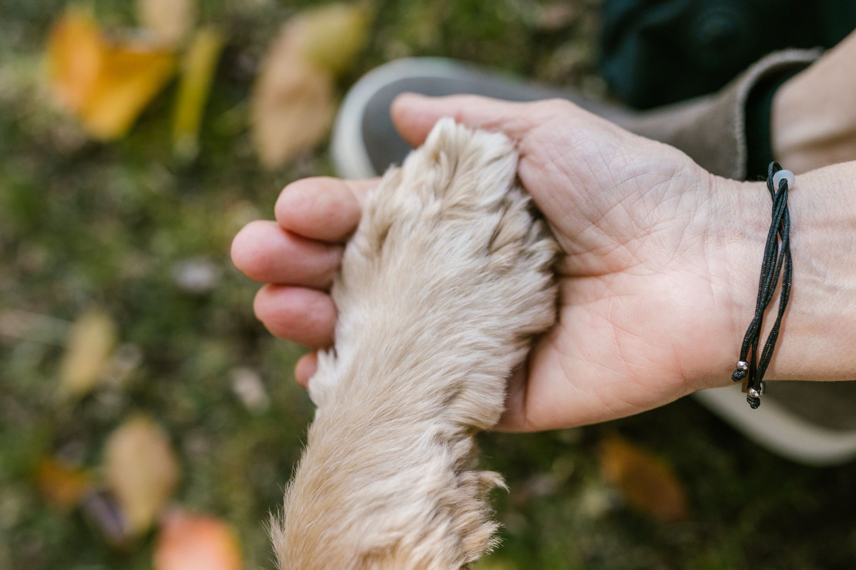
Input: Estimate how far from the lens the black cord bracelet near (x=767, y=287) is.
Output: About 214 millimetres.
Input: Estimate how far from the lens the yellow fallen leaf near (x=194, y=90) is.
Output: About 363 millimetres.
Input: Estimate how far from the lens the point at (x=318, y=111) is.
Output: About 355 millimetres.
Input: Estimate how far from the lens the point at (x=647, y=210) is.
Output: About 228 millimetres.
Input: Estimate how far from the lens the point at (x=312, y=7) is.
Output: About 365 millimetres.
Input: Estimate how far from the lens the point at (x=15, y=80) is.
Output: About 382 millimetres.
